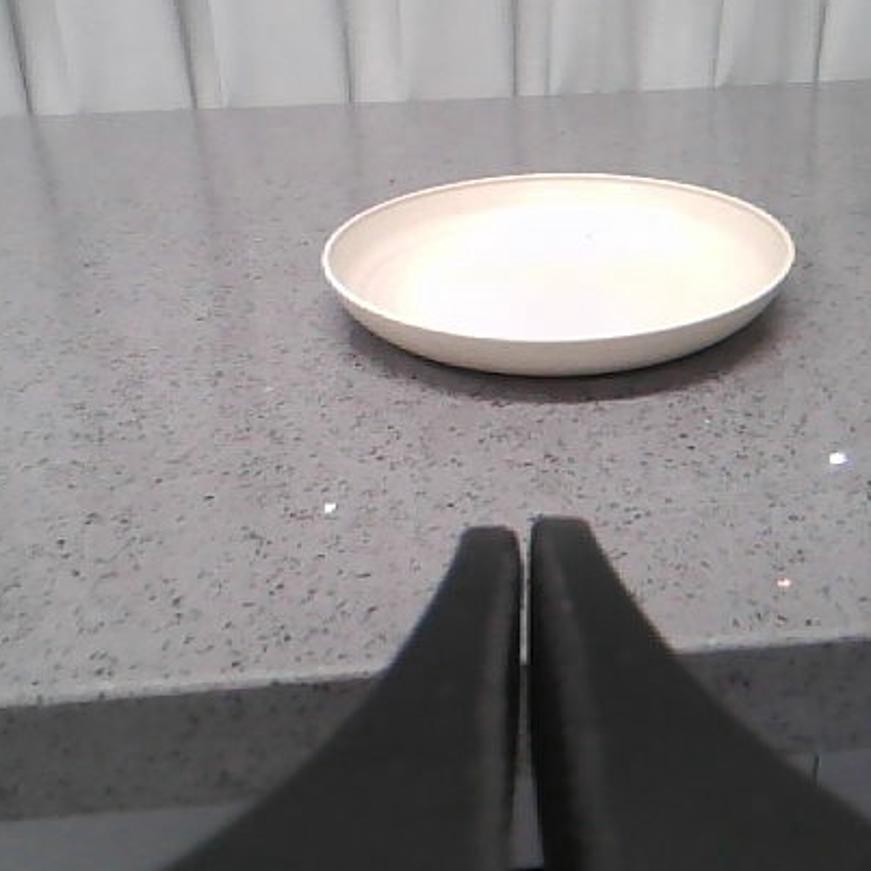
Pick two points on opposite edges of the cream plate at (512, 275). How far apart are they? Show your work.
Actual size ≈ 18.6 cm
Edges: (326, 275), (785, 275)
Size in pixels = 785 - 326 = 459 px
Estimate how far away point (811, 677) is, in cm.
27.6
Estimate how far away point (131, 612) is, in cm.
28.9
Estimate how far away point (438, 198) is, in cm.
52.6
